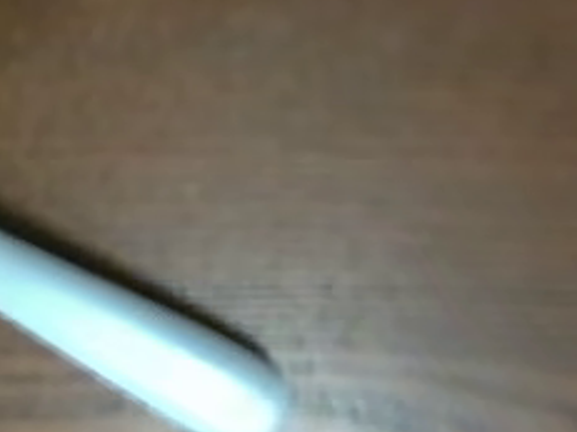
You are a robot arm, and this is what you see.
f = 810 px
For this image, determine the depth of the surface at (73, 68). Use a full sentence. Along the camera's viewing axis, the surface at (73, 68) is 153 millimeters out.
For this image, determine the depth of the surface at (365, 283). Use a full sentence. Along the camera's viewing axis, the surface at (365, 283) is 190 millimeters out.
For this image, determine the depth of the surface at (106, 188). Use a full sentence. Along the camera's viewing axis, the surface at (106, 188) is 162 millimeters out.
For this image, determine the depth of the surface at (323, 270). Use a full sentence. Along the camera's viewing axis, the surface at (323, 270) is 185 millimeters out.
For this image, determine the depth of the surface at (43, 106). Use a full sentence. Along the camera's viewing axis, the surface at (43, 106) is 153 millimeters out.
For this image, determine the depth of the surface at (293, 108). Use a full sentence. Along the camera's viewing axis, the surface at (293, 108) is 172 millimeters out.
